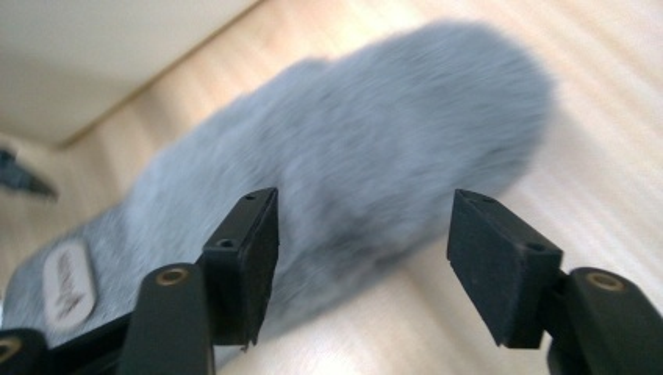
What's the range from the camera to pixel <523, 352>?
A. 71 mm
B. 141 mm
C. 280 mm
B
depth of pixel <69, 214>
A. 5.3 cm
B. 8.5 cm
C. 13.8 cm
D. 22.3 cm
D
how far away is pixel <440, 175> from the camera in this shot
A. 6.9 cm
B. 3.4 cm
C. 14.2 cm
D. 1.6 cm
C
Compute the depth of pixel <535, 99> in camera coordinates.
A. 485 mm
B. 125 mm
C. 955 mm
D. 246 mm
B
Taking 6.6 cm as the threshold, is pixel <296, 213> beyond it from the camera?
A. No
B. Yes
B
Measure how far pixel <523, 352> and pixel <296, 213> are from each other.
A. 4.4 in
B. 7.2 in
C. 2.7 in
A
